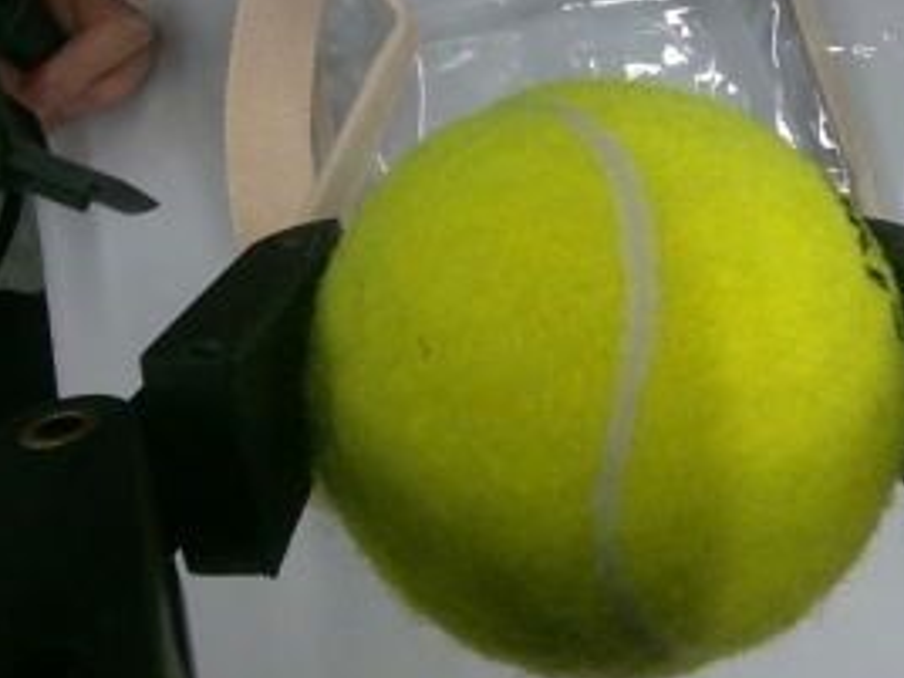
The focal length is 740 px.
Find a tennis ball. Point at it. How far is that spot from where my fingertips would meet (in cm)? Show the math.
Where the fingertips would meet: at (596, 325), depth ≈ 11.2 cm
Tennis ball: at (612, 369), depth ≈ 6.6 cm
Forward = object depth − fingertip depth = 6.6 − 11.2 = -4.6 cm
Right of the fingertips ≈ -0.2 cm
Down from the fingertips ≈ 0.1 cm
Distance = √(forward² + right² + down²) = √((-4.6)² + (-0.2)² + 0.1²) = 4.6 cm
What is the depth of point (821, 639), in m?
0.323
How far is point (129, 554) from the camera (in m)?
0.055
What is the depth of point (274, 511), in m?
0.079
